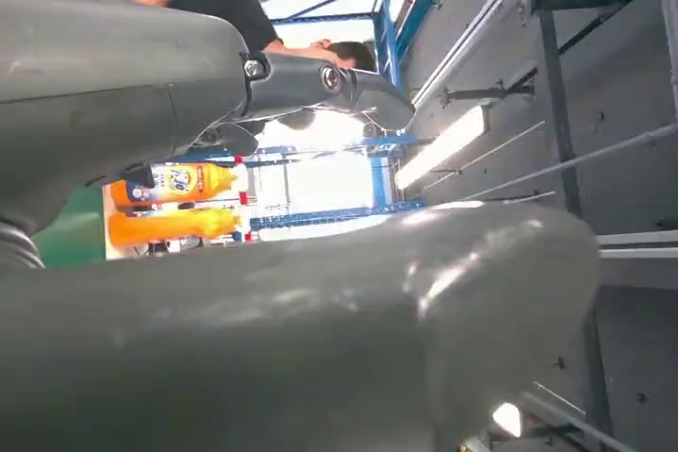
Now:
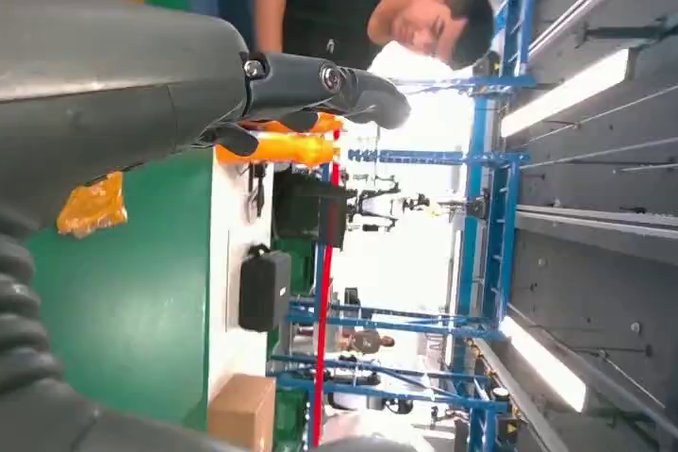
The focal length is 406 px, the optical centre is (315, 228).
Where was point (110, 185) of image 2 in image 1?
out of view
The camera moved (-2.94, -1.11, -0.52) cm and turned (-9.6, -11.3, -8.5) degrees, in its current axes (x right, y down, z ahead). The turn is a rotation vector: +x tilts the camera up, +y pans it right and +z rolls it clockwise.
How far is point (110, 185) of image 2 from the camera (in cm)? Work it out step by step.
Same point in image 1: out of view, so can't triangulate
Depth by eye ≈ 53.5 cm
